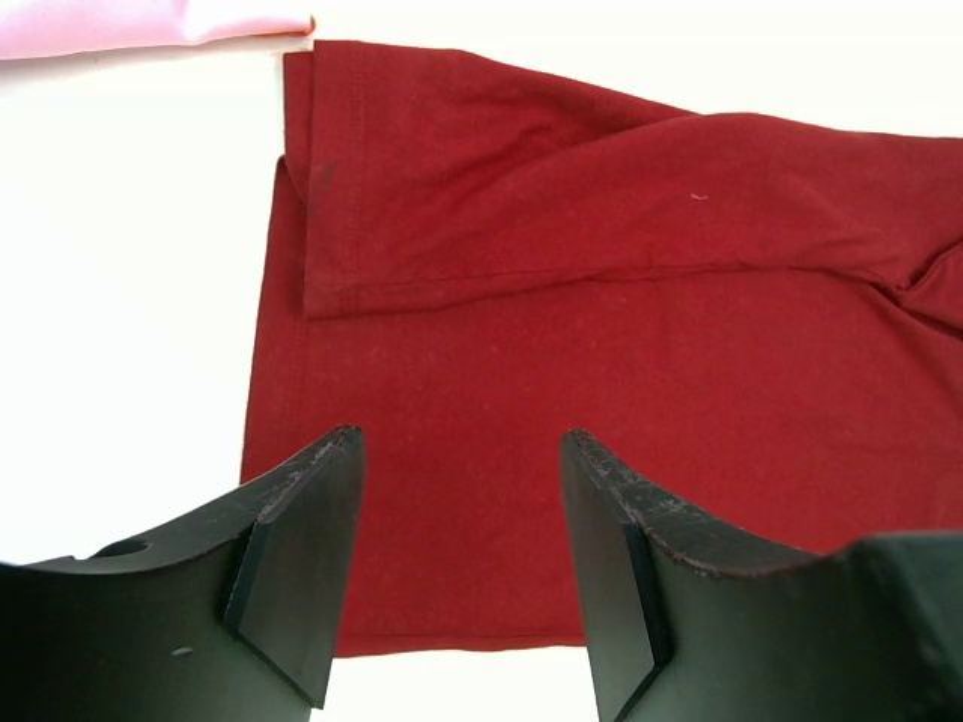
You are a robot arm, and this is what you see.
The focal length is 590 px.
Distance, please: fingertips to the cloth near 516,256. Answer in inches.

7.0 in

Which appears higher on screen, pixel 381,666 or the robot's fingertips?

the robot's fingertips

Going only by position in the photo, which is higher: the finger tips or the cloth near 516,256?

the cloth near 516,256

